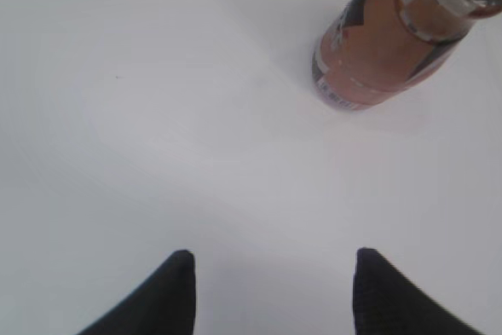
### What left-right and up-down translation of the end effector aligns it with the bottle, leaving depth alone, in centimetres?
5 to the right; 6 up

### Checking: how far is the bottle from my camera right now, in centimetres? Just the number.
18

